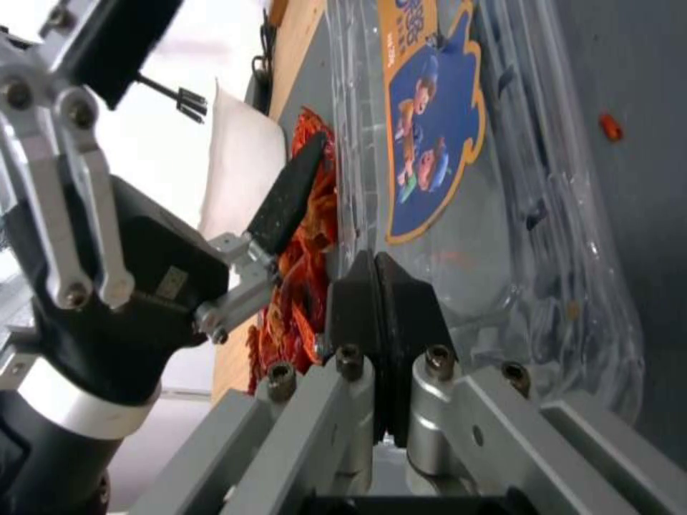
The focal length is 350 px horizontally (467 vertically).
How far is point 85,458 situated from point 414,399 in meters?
0.13

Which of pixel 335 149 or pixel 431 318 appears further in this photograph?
pixel 335 149

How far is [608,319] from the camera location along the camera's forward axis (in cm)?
8.8

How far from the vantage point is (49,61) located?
94 mm

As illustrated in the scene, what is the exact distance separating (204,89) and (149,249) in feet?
2.41

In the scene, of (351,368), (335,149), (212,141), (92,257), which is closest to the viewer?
(351,368)

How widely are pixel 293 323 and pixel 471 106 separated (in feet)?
0.51

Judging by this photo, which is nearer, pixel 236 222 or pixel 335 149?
pixel 335 149

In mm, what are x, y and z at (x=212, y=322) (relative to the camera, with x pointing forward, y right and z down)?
(162, -61, 21)

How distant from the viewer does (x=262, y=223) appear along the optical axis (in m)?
0.19

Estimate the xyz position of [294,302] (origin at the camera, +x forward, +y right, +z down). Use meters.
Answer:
(0.245, -0.034, 0.021)

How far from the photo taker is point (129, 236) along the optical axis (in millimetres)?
124

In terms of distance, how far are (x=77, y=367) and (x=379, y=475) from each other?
5.32 inches

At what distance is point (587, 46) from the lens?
0.10 meters

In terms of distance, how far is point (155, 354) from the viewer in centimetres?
14.5

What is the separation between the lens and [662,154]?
0.09 m

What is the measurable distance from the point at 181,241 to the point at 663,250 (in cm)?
15.6

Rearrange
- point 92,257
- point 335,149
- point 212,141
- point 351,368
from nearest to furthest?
point 351,368, point 92,257, point 335,149, point 212,141

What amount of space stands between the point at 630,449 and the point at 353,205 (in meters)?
0.18

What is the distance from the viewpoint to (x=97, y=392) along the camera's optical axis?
0.13m

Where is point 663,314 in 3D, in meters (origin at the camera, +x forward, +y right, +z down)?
(0.081, 0.076, 0.009)

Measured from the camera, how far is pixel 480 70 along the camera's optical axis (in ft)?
0.46
